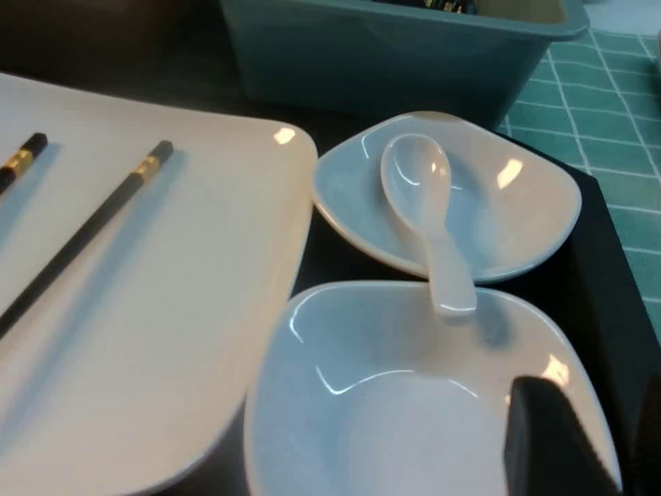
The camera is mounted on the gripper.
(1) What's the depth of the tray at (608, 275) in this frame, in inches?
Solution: Roughly 11 in.
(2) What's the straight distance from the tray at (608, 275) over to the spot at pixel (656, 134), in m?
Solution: Approximately 0.22 m.
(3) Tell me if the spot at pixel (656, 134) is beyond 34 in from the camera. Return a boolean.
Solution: false
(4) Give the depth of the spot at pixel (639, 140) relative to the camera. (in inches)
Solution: Maybe 17 in.
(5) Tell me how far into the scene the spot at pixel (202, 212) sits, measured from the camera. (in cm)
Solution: About 33 cm.
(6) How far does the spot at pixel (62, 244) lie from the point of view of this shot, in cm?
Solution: 31 cm.
